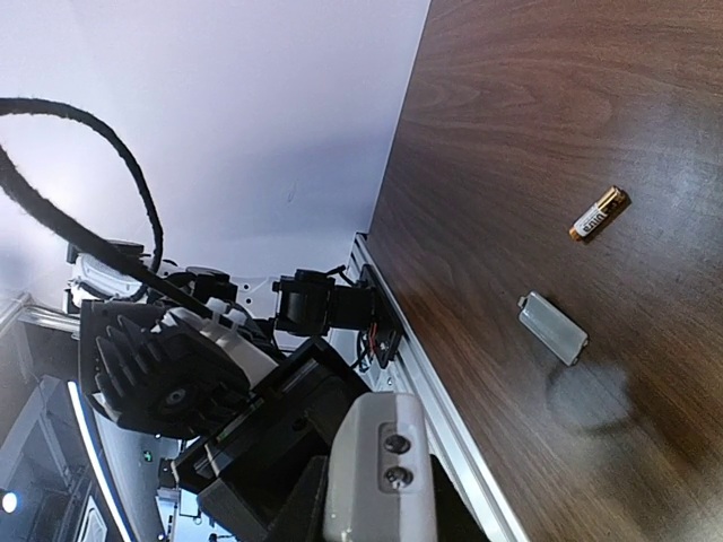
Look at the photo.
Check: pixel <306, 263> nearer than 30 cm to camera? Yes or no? No
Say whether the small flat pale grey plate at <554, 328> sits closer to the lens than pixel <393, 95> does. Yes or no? Yes
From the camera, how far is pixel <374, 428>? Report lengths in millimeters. 73 mm
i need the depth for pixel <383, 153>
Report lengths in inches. 26.1 in
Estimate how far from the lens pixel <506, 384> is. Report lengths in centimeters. 26.7 cm
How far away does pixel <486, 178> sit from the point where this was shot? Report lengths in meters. 0.333 m
